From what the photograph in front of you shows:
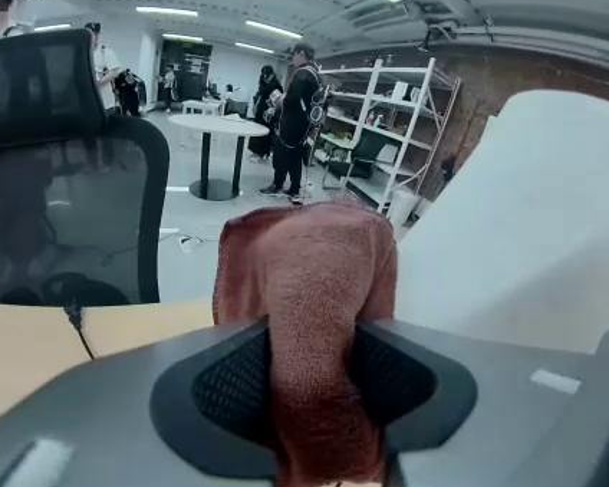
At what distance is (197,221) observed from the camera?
174.2 centimetres

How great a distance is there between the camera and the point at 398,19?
1833 millimetres

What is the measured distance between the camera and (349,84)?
3822mm

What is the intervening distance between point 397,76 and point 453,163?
151.2 cm

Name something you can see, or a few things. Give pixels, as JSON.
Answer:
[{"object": "shade", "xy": [555, 221]}, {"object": "cloth", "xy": [308, 259]}]

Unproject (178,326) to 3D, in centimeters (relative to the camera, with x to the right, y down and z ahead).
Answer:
(-18.9, 13.1, 30.1)

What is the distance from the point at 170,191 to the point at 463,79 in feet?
12.48

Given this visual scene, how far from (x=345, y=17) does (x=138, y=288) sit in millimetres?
4439

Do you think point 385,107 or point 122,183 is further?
point 385,107

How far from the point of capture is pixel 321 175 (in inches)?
140.65

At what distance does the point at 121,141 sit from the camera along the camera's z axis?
25.4 cm

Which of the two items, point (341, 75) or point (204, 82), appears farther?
point (204, 82)

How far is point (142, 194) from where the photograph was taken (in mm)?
303

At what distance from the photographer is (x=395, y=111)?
2.95 metres

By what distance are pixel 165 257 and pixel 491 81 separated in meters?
3.74

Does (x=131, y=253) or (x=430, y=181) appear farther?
(x=430, y=181)

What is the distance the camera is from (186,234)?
62.15 inches

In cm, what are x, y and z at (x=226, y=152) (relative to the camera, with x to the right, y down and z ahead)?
(-139.0, -155.7, 345.4)
